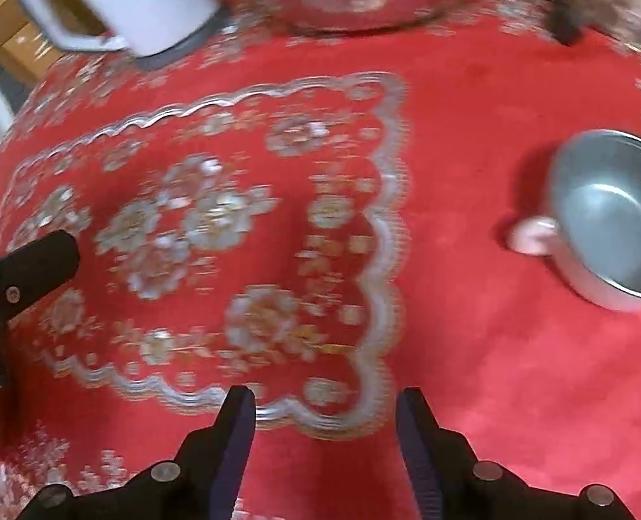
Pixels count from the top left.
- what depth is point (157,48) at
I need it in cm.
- 40.2 cm.
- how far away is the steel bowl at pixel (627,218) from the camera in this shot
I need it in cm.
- 19.6 cm.
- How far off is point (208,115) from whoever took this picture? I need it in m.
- 0.347 m.
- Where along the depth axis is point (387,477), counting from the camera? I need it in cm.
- 19.1 cm.
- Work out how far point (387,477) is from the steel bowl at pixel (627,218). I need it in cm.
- 21.7 cm.
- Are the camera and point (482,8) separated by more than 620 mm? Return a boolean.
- False
